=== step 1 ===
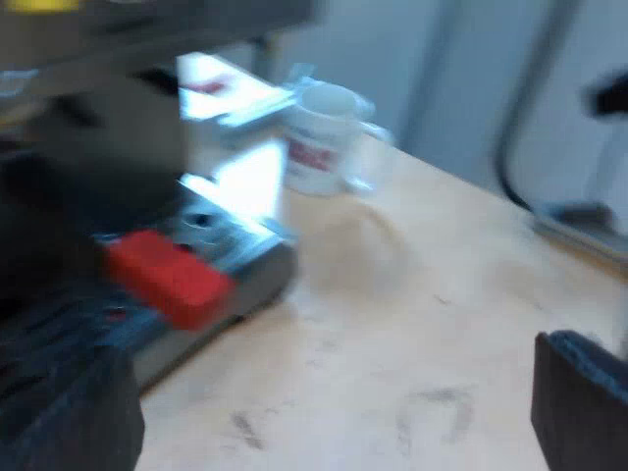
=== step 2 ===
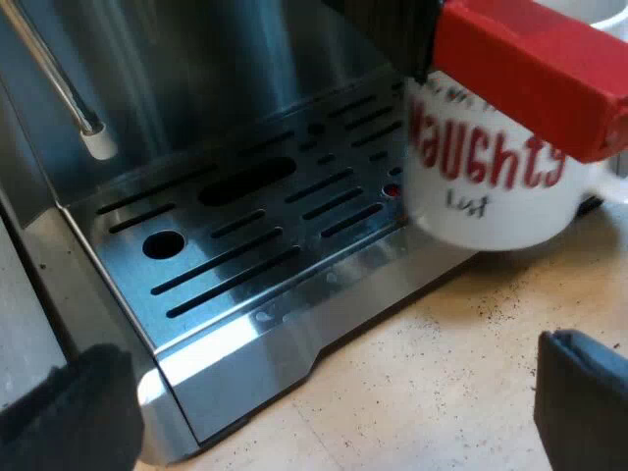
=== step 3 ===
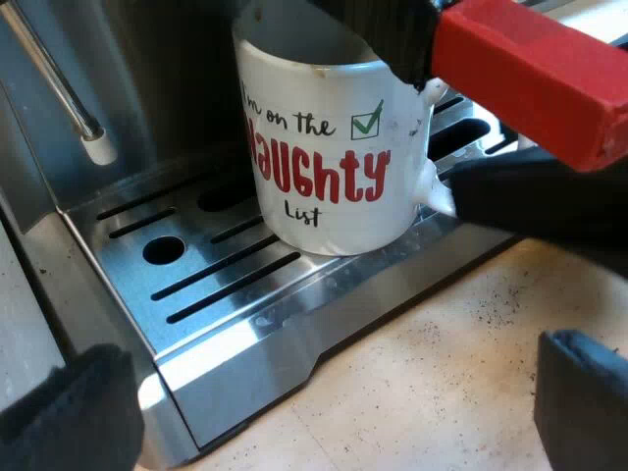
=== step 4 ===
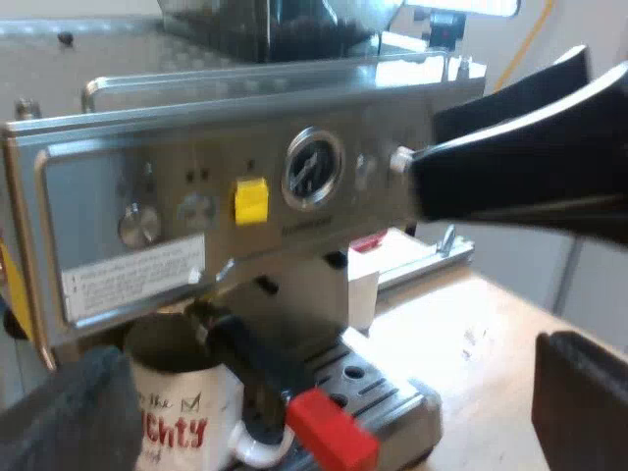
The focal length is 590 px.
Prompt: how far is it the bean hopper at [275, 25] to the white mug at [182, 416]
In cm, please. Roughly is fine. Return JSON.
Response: {"result_cm": 25}

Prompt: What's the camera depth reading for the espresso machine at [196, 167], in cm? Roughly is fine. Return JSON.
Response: {"result_cm": 28}

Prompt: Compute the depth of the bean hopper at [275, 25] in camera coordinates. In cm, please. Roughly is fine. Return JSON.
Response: {"result_cm": 36}

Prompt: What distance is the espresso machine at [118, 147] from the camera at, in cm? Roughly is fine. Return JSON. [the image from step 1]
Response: {"result_cm": 44}

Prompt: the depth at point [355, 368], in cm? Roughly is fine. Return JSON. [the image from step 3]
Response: {"result_cm": 29}

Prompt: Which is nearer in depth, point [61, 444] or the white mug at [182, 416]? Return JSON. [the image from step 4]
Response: {"result": "point [61, 444]"}

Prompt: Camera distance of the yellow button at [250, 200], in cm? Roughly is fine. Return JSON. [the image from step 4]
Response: {"result_cm": 30}

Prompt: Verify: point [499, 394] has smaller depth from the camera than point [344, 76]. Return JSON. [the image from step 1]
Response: {"result": true}

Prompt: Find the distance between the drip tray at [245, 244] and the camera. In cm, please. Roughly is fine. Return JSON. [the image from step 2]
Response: {"result_cm": 27}

